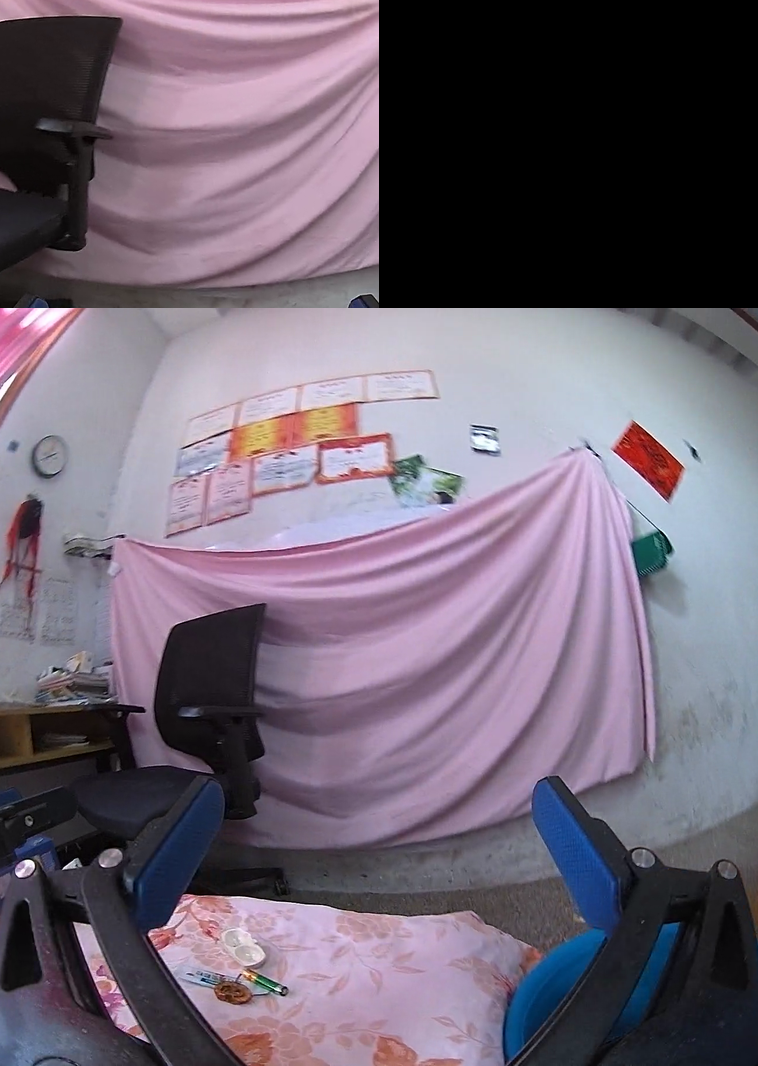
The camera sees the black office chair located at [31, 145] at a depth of 0.840 m.
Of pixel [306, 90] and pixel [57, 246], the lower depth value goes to pixel [57, 246].
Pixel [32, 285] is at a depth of 1.072 m.
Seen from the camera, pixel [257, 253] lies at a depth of 1.024 m.
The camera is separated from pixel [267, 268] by 1.053 m.
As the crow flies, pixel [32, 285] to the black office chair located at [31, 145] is 0.545 m.
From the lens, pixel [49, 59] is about 0.861 m away.
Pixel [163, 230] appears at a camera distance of 1.009 m.
